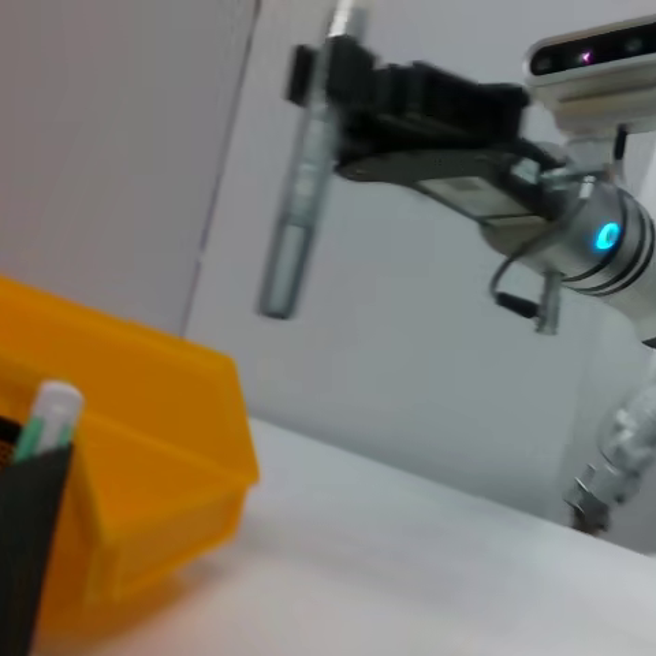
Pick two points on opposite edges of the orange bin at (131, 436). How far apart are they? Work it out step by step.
Physical size ≈ 18.9 cm
Opposite edges: (64, 299), (171, 594)
Size in the image = √((171 − 64)² + (594 − 299)²) = 314 px
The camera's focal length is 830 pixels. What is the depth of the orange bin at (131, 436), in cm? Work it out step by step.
Distance = focal length × physical size / size in the image = 830 × 18.9 / 314 = 50.0 cm
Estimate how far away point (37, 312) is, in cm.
51.4
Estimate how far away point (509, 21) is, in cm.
76.2
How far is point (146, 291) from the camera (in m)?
0.77
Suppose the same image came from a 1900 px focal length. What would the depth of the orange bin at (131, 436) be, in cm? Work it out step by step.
Distance = focal length × physical size / size in the image = 1900 × 18.9 / 314 = 114.4 cm
